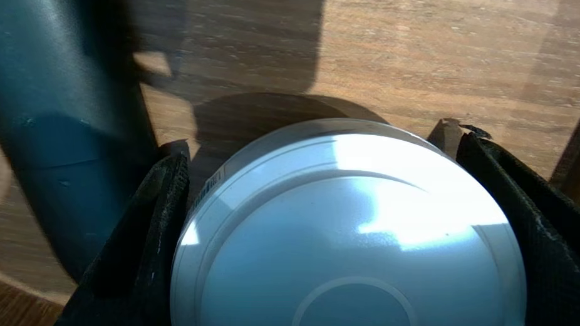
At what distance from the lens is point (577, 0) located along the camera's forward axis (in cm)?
11.3

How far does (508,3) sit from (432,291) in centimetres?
8.4

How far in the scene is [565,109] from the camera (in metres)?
0.13

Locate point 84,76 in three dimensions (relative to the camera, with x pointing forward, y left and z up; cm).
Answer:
(10.4, 5.6, 2.3)

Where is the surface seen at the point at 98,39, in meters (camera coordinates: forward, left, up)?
(0.103, 0.052, 0.033)

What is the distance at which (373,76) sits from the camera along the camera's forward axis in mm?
122

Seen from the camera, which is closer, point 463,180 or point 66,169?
point 463,180

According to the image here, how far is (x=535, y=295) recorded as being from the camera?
78mm

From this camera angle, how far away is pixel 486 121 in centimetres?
12.9

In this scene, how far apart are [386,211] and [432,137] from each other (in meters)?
0.07

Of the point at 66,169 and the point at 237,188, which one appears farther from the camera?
the point at 66,169

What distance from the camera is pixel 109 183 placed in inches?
4.60

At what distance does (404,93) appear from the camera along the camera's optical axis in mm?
124

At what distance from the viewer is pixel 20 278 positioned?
0.16m

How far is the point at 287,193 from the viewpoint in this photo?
0.07 m

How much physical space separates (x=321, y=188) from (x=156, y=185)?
3.9 cm

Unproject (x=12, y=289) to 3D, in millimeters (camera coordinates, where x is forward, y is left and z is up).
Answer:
(157, 114, -52)

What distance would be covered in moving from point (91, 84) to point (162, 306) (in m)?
0.07

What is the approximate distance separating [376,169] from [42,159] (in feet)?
0.31

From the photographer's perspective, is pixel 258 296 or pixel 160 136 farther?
pixel 160 136

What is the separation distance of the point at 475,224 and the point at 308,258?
3.0 centimetres
